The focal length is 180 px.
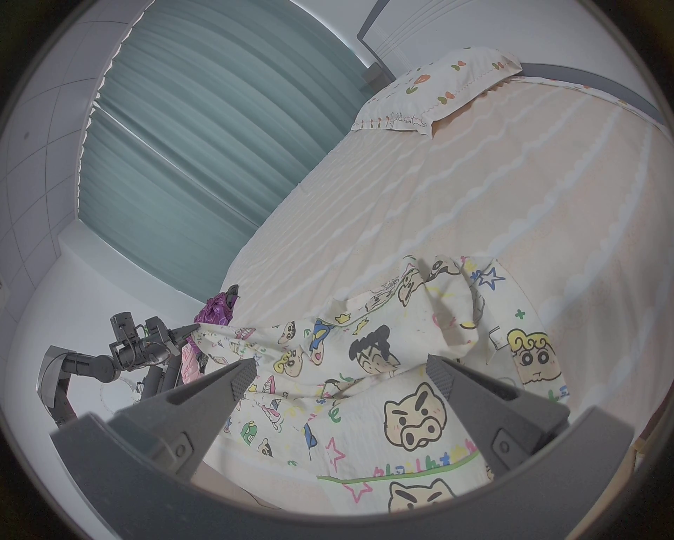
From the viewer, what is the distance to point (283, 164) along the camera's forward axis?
1349 millimetres

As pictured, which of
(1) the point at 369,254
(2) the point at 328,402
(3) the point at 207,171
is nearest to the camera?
(2) the point at 328,402

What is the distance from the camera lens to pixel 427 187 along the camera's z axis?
249 millimetres

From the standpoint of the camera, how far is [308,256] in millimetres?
421

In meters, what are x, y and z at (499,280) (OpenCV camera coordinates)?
(0.143, 0.009, 0.127)

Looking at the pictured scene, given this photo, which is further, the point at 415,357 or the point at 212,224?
the point at 212,224

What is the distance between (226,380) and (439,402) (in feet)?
0.395

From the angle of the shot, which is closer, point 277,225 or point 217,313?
point 217,313

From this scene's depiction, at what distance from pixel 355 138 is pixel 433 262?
0.858 m

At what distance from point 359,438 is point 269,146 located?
5.517 ft

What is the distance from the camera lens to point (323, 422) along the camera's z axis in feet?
0.435

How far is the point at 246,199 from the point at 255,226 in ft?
0.926

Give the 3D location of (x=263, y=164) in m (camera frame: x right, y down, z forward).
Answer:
(-0.605, -0.885, 1.319)

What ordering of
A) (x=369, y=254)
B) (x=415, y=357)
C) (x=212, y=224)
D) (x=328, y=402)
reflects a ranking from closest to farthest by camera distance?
(x=415, y=357)
(x=328, y=402)
(x=369, y=254)
(x=212, y=224)

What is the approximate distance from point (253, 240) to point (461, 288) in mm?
1337

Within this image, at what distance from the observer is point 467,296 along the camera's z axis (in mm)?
114

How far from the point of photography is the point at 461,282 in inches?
4.89

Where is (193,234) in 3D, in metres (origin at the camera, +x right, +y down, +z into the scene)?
(-1.519, -0.384, 1.612)

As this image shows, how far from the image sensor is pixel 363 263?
271 millimetres

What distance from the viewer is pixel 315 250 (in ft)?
1.343

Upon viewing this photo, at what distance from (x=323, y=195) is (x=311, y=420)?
0.612m

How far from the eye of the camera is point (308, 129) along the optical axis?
46.87 inches

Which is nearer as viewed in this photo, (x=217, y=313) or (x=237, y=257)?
(x=217, y=313)
